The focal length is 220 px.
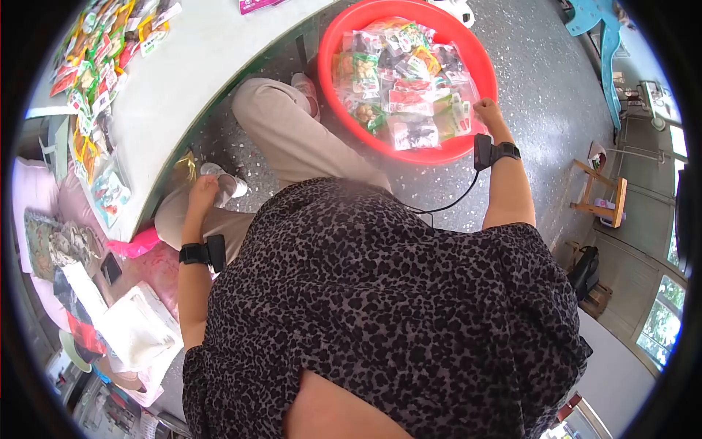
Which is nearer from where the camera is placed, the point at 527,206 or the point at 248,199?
the point at 527,206

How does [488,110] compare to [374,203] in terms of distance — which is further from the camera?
[488,110]

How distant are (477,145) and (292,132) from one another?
33.9 cm

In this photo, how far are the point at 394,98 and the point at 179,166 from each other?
2.714 feet

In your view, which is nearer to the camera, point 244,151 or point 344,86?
point 344,86

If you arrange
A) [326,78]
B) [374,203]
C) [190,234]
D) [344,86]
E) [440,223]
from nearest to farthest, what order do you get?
[374,203], [190,234], [326,78], [344,86], [440,223]

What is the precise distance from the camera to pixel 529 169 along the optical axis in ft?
2.960

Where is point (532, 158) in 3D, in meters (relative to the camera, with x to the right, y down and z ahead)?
(0.974, -0.335, 0.887)

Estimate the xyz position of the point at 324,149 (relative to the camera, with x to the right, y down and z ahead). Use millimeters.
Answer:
(-50, -124, 377)

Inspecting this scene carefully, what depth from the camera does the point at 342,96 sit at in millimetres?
594

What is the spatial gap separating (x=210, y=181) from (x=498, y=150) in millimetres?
579

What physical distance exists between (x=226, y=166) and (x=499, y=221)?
2.846 ft

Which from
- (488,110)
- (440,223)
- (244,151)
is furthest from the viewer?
(440,223)

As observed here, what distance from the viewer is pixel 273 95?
32.8 centimetres

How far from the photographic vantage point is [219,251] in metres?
0.357

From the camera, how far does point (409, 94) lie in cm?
61.0

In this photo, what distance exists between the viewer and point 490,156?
34.7 cm

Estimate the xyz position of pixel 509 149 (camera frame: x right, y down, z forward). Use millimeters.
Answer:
(288, -129, 323)

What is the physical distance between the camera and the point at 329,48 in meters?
0.528

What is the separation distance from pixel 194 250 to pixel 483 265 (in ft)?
1.380

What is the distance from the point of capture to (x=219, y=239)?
360 millimetres

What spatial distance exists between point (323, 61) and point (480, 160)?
50.0cm

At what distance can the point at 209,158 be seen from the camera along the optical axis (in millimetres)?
728
